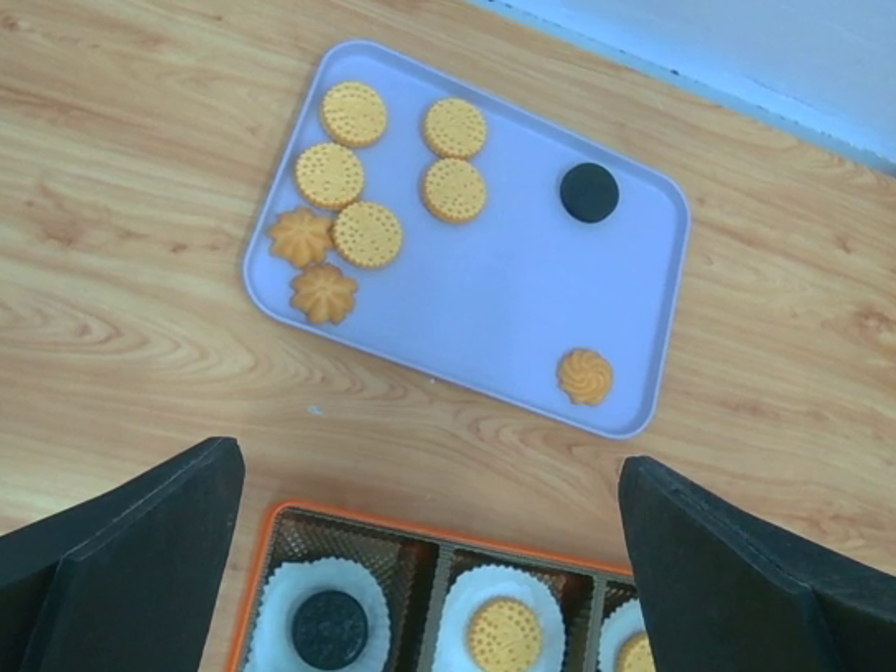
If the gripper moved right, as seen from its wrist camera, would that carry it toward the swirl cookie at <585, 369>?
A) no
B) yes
B
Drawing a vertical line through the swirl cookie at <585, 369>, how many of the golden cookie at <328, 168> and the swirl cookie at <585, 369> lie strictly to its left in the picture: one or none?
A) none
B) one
B
